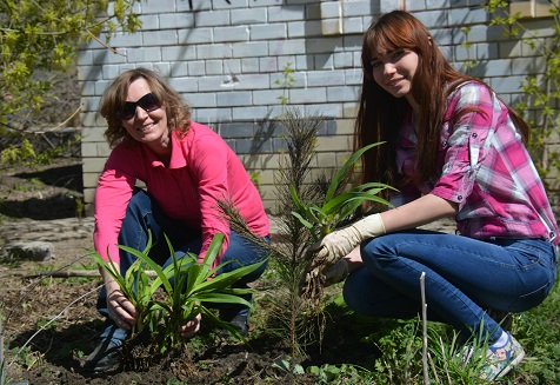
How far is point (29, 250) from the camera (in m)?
6.121
